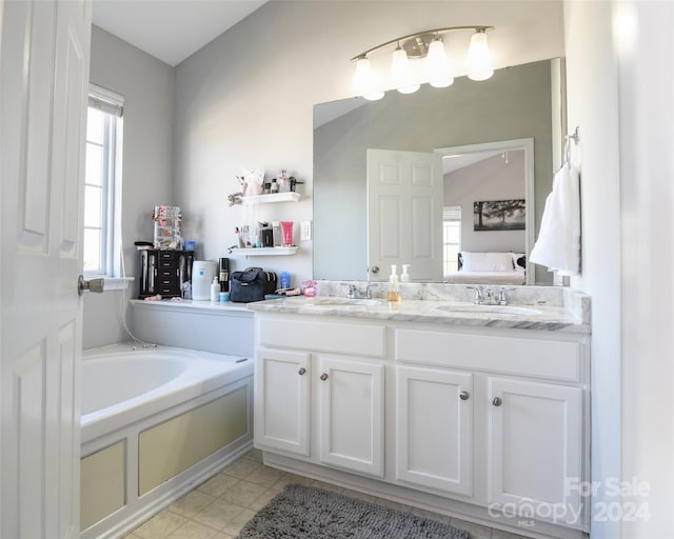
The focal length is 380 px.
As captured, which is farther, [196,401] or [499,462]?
[196,401]

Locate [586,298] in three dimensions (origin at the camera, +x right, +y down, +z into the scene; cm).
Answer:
(86, 10, 133)

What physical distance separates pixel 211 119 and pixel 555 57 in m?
2.23

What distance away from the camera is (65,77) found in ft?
2.72

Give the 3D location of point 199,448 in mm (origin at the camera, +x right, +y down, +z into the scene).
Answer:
(-669, 873, 1861)

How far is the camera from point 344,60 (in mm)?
2379

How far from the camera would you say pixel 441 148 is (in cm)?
209

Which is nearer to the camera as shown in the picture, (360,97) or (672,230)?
(672,230)

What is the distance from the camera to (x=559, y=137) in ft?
6.03

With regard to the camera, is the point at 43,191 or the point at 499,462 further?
the point at 499,462

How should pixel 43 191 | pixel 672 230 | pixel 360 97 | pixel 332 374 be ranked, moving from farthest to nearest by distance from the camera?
pixel 360 97 > pixel 332 374 > pixel 43 191 > pixel 672 230

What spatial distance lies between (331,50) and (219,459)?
247 centimetres

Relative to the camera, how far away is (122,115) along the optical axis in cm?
263

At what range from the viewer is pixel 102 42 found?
2482mm

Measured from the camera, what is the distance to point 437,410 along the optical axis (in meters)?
1.54

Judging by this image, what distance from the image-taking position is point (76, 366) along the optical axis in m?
0.96

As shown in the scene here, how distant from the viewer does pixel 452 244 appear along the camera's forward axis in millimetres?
2078

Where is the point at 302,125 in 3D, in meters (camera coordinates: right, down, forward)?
(-0.22, -0.94, 2.50)

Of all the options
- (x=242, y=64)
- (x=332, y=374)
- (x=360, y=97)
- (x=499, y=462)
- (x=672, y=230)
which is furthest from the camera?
(x=242, y=64)

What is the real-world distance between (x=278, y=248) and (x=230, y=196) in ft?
1.89

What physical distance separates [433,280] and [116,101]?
2391 mm

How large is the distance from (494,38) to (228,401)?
2377 millimetres

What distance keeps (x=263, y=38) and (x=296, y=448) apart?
2601mm
